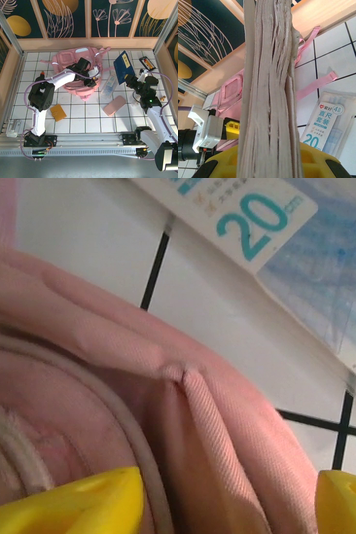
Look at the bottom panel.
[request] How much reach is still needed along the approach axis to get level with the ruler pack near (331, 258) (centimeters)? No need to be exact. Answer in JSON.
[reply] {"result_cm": 11}
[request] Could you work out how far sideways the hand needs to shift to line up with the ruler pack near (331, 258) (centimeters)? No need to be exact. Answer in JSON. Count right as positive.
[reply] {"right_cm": 5}
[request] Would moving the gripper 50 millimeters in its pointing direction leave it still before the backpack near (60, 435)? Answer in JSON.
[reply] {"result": false}
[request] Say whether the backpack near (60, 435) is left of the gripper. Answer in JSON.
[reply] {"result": true}
